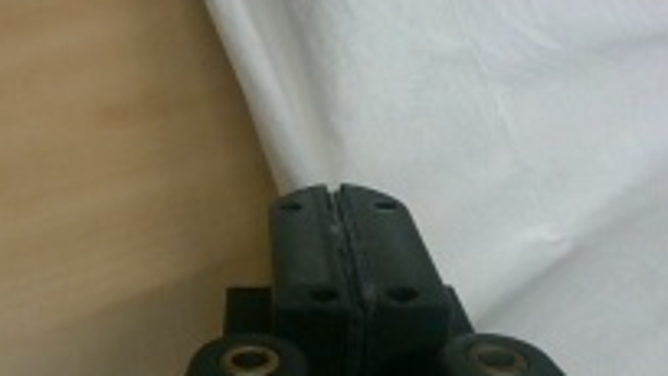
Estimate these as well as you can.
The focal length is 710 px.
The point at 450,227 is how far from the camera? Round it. 15 cm
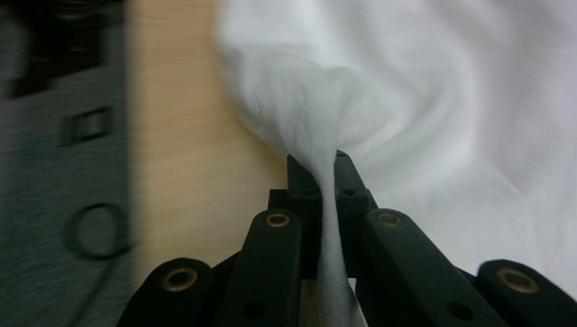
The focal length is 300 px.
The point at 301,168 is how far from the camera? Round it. 10 cm
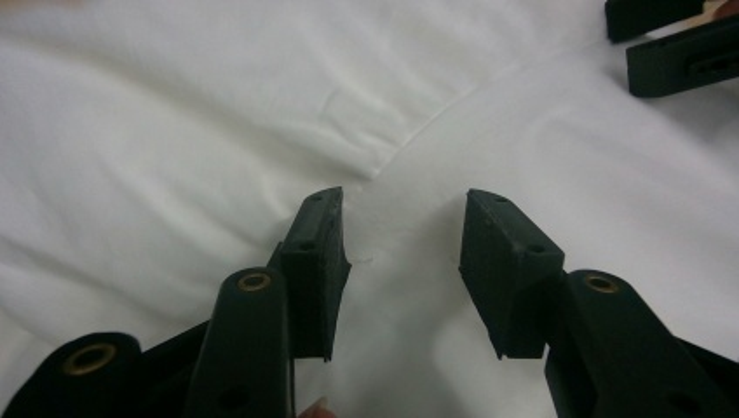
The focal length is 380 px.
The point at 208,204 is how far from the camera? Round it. 15 cm
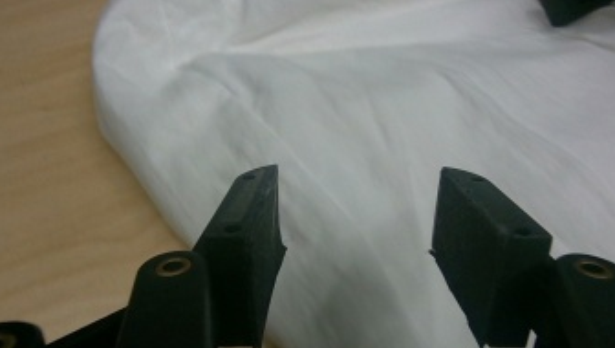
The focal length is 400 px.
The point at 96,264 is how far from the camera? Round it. 17 cm
